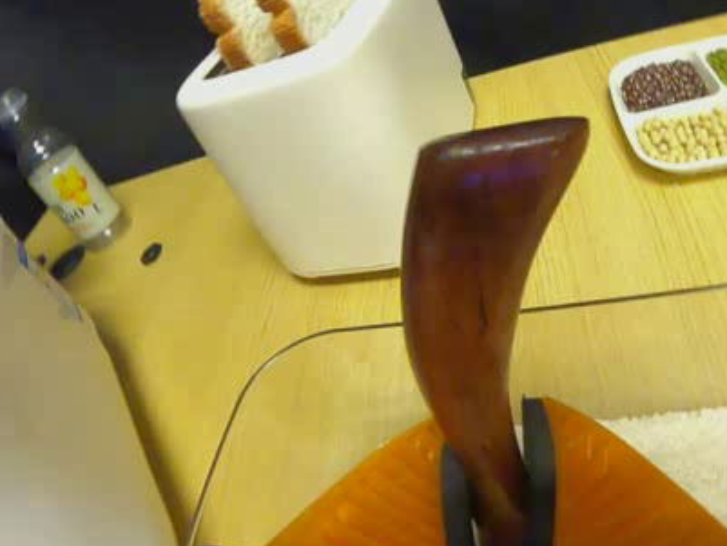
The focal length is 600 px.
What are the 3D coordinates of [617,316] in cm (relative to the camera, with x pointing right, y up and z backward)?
(12.3, -2.8, -26.8)

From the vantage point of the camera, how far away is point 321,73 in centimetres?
25.9

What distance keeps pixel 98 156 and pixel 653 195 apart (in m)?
0.672

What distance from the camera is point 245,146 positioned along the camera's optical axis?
29.9 cm

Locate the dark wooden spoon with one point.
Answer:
(475, 273)

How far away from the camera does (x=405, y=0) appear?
0.315 metres

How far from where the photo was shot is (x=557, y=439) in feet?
0.405

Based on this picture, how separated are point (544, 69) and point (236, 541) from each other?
0.473m

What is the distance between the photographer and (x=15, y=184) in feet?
2.442

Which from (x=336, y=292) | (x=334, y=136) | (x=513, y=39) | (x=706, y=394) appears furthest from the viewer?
(x=513, y=39)

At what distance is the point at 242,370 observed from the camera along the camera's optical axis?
35.9 centimetres

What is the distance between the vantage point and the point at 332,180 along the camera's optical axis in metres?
0.307

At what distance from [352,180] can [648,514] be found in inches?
9.72

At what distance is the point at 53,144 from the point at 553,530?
53.0cm

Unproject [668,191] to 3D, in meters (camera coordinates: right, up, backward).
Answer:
(0.180, 0.050, -0.307)

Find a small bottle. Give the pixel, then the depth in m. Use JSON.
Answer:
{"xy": [57, 173], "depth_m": 0.481}

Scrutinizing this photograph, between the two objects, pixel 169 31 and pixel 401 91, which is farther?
pixel 169 31

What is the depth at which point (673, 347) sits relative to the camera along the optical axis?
240 millimetres

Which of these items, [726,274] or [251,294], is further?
[251,294]
